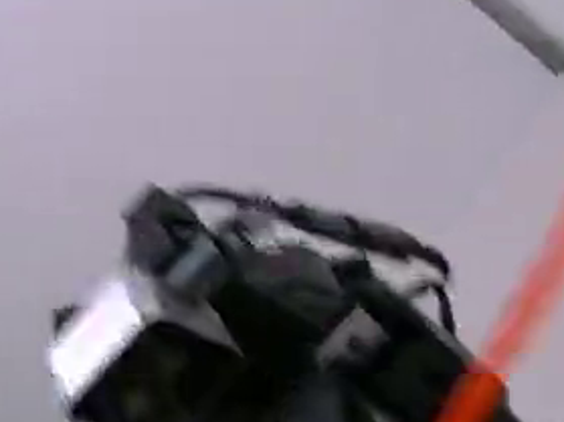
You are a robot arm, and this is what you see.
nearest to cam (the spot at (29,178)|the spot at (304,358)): spot at (304,358)
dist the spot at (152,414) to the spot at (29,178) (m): 0.655
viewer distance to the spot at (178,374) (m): 0.227
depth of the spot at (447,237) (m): 0.979
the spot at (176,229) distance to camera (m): 0.237
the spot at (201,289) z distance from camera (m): 0.227
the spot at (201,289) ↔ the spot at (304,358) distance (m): 0.049
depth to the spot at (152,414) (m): 0.229
